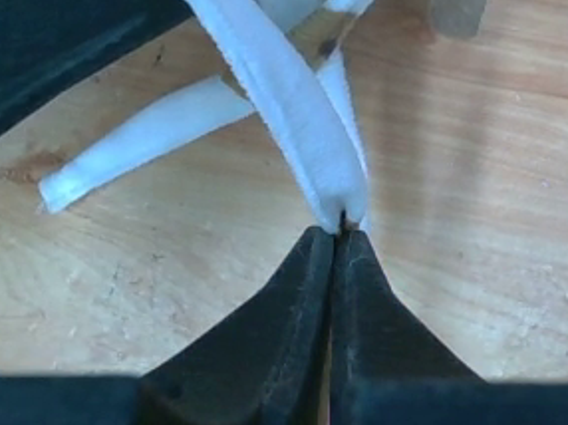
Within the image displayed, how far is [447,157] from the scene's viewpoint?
200 millimetres

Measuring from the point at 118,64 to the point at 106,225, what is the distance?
44 millimetres

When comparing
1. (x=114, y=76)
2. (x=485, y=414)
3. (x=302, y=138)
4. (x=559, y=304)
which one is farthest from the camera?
(x=114, y=76)

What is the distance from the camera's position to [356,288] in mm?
110

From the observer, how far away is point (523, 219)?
7.73 inches

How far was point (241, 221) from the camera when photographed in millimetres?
209

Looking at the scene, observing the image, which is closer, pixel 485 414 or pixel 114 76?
pixel 485 414

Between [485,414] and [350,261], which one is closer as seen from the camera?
[485,414]

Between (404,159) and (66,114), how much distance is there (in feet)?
0.31

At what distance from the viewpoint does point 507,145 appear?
19.7 cm

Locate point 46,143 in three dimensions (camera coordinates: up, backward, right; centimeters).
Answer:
(1.9, -21.9, -6.4)

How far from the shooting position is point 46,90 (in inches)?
4.43

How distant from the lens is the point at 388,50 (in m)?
0.20

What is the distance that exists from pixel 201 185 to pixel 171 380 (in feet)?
0.44

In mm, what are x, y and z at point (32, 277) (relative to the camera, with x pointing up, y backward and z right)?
(-17, -218, -67)

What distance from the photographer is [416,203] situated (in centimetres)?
20.1

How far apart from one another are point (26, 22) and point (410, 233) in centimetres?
12.1
